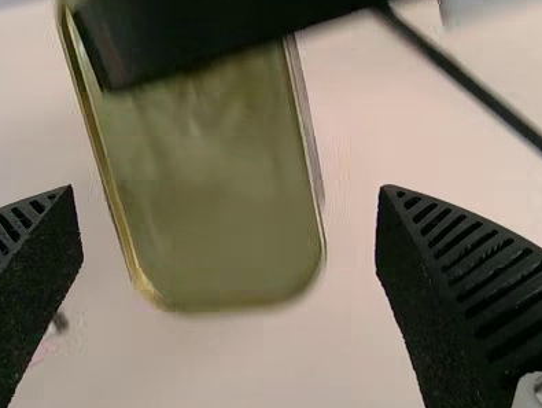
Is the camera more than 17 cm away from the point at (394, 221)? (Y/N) N.
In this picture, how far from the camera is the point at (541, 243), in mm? Around 352 mm.
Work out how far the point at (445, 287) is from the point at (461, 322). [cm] Around 0.9 cm.
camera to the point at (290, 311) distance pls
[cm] Around 28.5 cm.
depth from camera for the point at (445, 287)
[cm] Around 9.5 cm.
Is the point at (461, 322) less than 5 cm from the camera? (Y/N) N.
